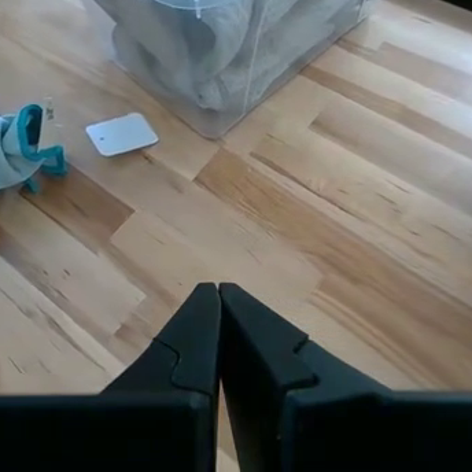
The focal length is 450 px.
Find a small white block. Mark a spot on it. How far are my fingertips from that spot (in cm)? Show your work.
Where the fingertips would meet: pixel (223, 303), depth ≈ 10.9 cm
Small white block: pixel (124, 132), depth ≈ 36.3 cm
Forward = object depth − fingertip depth = 36.3 − 10.9 = 25.4 cm
Right of the fingertips ≈ -5.6 cm
Down from the fingertips ≈ -9.5 cm
Straight-line distance = √(forward² + right² + down²) = √(25.4² + (-5.6)² + (-9.5)²) = 27.7 cm
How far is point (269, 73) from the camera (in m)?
0.341
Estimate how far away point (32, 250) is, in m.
0.328
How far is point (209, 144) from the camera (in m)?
0.353
